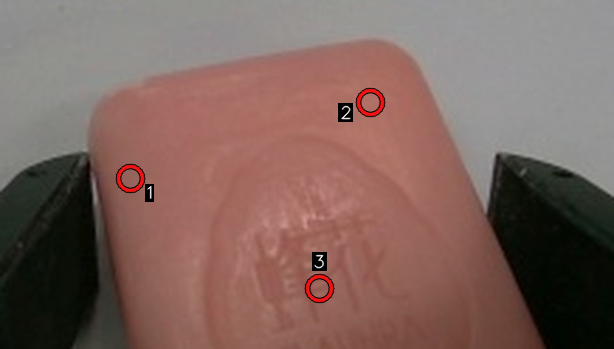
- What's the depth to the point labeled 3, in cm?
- 7.6 centimeters
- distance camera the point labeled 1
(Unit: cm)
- 8.0 centimeters
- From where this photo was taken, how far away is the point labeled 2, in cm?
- 8.8 centimeters
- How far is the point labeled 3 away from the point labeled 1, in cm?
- 2.9 centimeters
